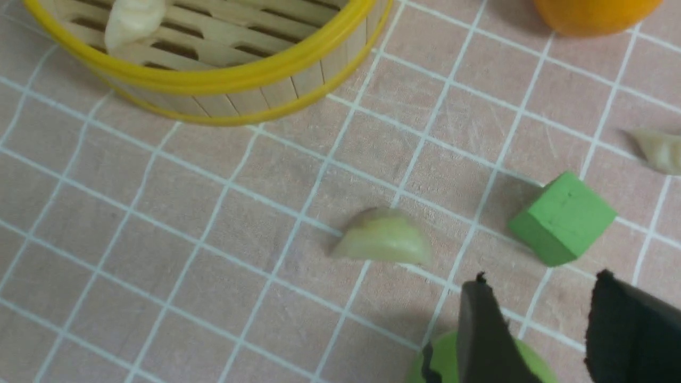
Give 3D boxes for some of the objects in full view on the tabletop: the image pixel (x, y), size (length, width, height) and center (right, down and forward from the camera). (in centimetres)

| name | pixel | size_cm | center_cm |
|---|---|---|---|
| green cube | [567, 217] | [4.0, 3.7, 3.8] | [12.1, 1.7, 27.1] |

